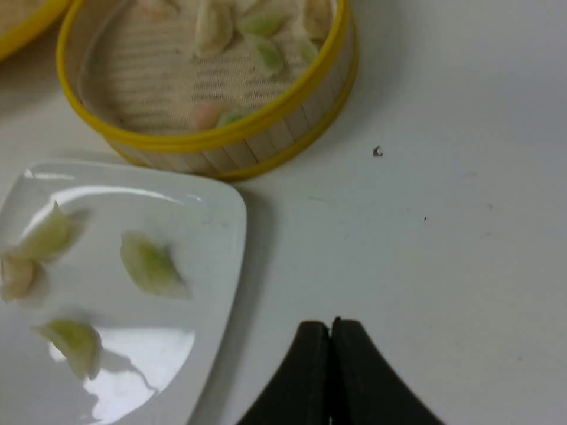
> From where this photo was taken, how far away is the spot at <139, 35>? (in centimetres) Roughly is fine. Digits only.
52
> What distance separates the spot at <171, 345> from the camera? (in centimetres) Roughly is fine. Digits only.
43
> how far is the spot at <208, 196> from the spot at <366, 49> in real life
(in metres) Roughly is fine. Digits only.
0.20
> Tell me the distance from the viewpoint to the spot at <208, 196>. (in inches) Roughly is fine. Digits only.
18
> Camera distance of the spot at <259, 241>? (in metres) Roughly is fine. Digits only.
0.44
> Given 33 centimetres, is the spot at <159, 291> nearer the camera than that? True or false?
false
